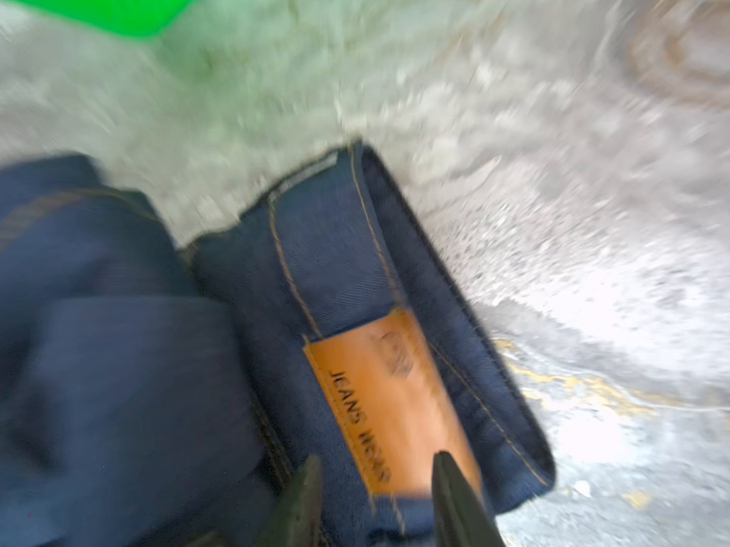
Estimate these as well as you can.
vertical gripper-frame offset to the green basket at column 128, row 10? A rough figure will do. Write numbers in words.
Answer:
Twelve centimetres up
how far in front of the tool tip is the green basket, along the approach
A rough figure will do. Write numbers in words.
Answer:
Thirteen centimetres
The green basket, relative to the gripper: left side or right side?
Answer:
Left
